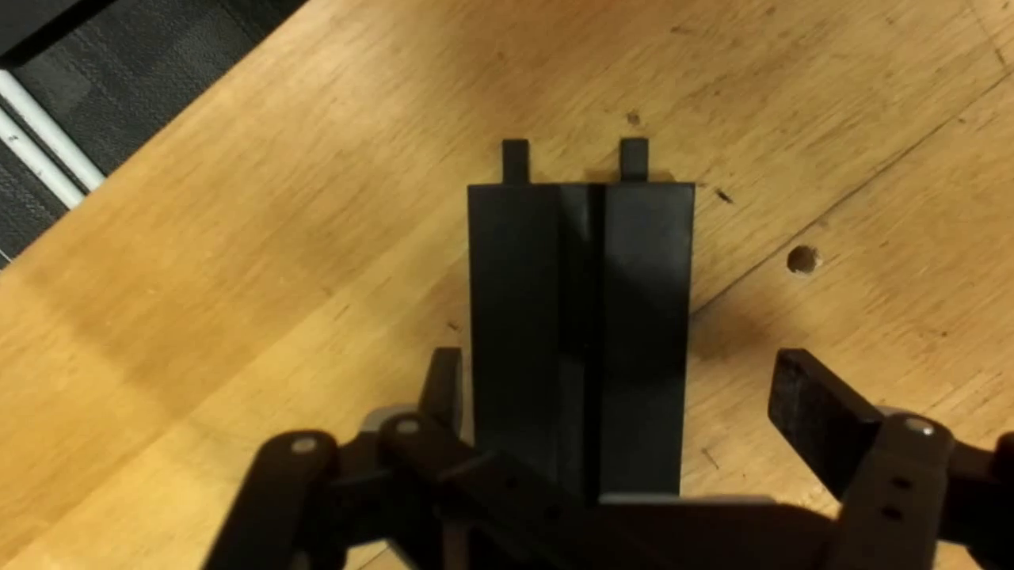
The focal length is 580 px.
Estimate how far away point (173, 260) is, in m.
0.18
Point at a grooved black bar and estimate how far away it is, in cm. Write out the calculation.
Location: (649, 208)
Edge pixels: (604, 341), (686, 343)
Size in the image = sqrt((686 - 604)**2 + (343 - 341)**2) = 82 px
Physical size ~ 2.4 cm
Depth = focal length * physical size / size in the image = 580 * 2.4 / 82 = 17.0 cm
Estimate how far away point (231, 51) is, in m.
0.98
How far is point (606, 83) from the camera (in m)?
0.17
